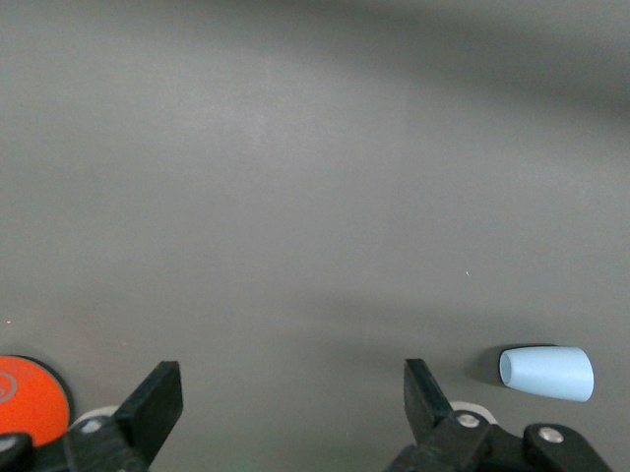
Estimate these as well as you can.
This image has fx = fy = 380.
**Could you tell me whether the cup at (547, 371) would fit into a gap 30 millimeters wide? Return JSON.**
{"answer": false}

**what depth is the cup at (547, 371) at
In mm, please. Return JSON.**
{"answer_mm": 561}

